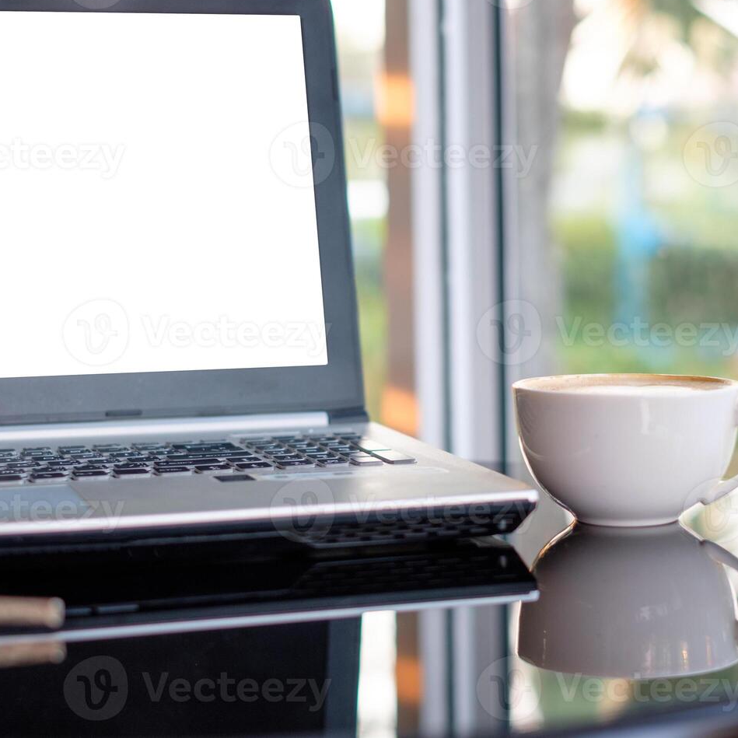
Query: Compute the depth of the white coffee cup at <638, 442> in camera coordinates. Say it as you would aloud.
Result: Sixty-four centimetres
Query: Next: overall length of the coffee foam at <625, 384>. Say it as you would aloud.
Result: Ten centimetres
